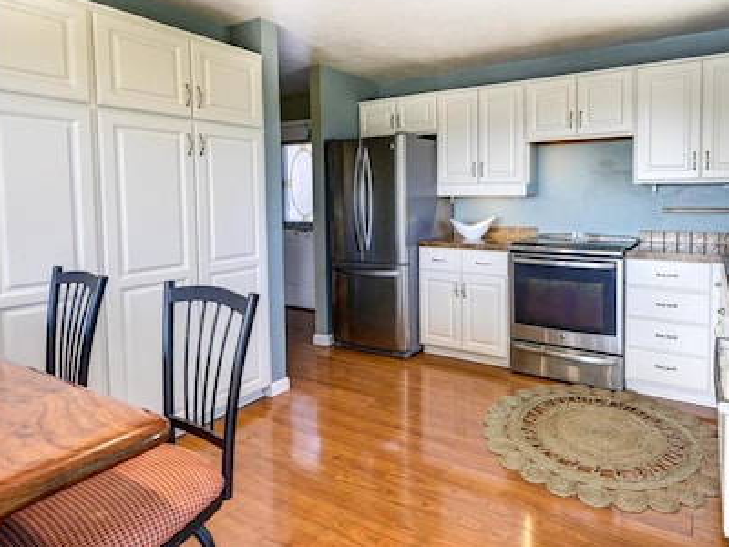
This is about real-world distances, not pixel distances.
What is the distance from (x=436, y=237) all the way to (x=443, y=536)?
2387 mm

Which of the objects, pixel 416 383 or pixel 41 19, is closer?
pixel 41 19

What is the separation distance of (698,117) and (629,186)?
26.3 inches

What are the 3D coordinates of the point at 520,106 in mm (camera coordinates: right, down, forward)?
(1166, -1243, 3188)

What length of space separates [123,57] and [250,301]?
5.50ft

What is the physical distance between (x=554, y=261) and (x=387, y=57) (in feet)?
6.77

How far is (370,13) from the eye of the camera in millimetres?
2670

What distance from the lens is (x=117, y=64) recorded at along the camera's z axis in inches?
91.6

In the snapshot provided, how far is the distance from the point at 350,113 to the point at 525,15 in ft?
6.22

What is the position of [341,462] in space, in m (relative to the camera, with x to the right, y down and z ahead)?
(-0.07, 0.88, 2.37)

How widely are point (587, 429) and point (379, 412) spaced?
1163mm

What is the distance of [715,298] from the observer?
2.35m

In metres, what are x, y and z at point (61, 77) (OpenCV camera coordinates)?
(-1.27, -0.86, 2.19)

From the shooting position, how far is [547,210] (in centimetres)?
346

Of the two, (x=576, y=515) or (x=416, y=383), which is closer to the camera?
(x=576, y=515)

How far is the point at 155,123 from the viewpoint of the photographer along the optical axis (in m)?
2.49

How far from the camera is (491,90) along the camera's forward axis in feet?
10.9

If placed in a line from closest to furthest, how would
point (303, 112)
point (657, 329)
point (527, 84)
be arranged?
point (657, 329), point (527, 84), point (303, 112)

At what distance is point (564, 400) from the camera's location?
9.00ft

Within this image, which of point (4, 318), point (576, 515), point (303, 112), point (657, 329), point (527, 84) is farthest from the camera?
point (303, 112)

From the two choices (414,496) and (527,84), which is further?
(527,84)

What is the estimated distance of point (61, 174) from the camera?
2.25 m

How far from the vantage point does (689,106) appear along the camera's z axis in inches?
98.4
